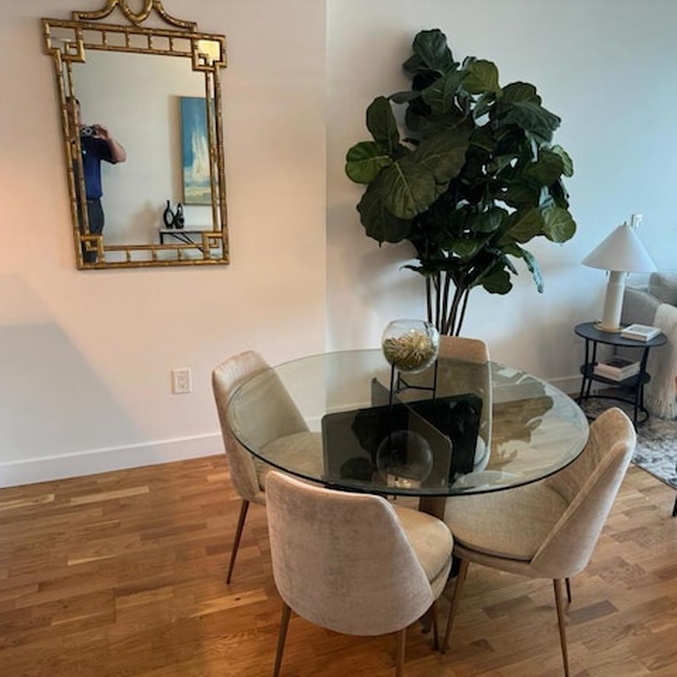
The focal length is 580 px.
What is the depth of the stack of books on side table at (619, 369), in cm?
370.7
